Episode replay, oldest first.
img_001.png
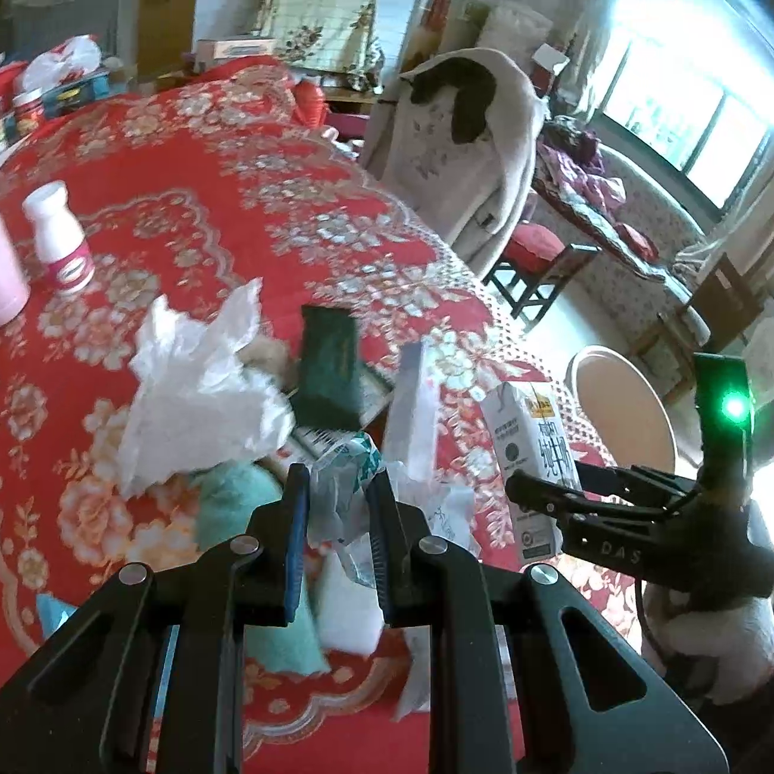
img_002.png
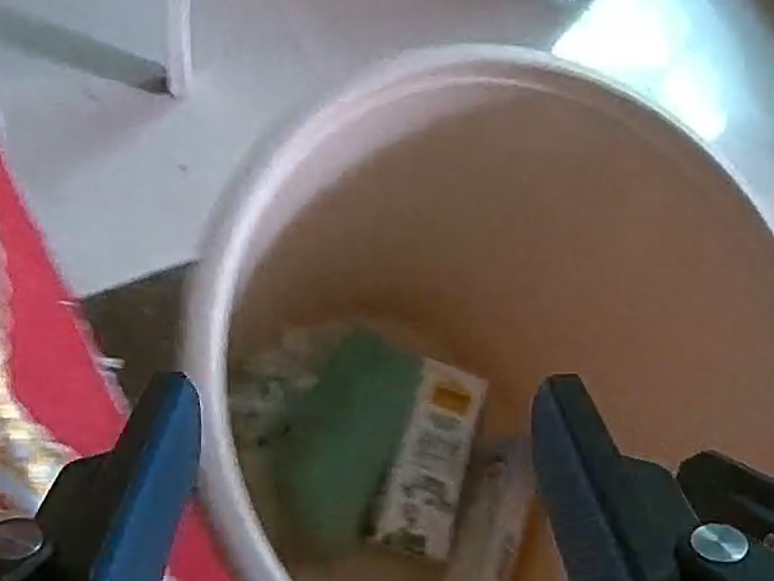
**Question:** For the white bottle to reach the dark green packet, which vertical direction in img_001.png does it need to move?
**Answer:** down

